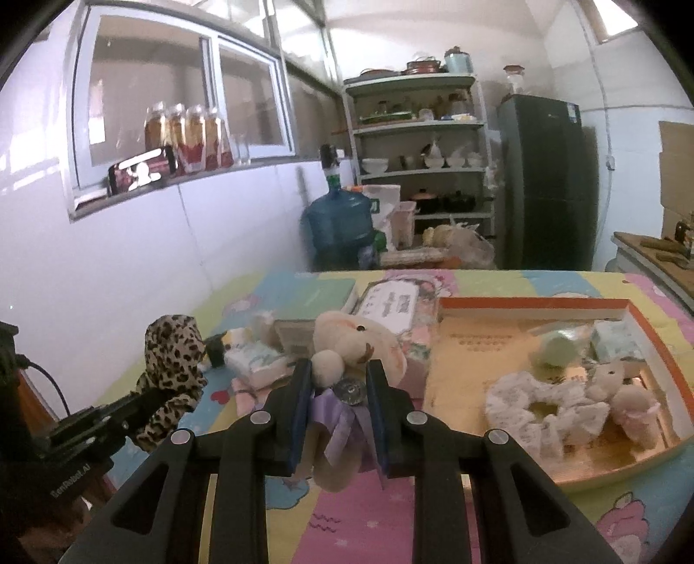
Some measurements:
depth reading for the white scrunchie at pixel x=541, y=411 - 6.2 inches
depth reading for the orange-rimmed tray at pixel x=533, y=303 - 10.3 inches
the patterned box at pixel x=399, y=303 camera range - 10.2 inches
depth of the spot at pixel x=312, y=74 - 49.5 inches
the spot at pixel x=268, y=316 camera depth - 11.8 inches
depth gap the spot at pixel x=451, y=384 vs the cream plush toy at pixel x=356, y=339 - 3.6 inches
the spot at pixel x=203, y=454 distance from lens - 2.5 inches
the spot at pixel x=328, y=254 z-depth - 42.8 inches
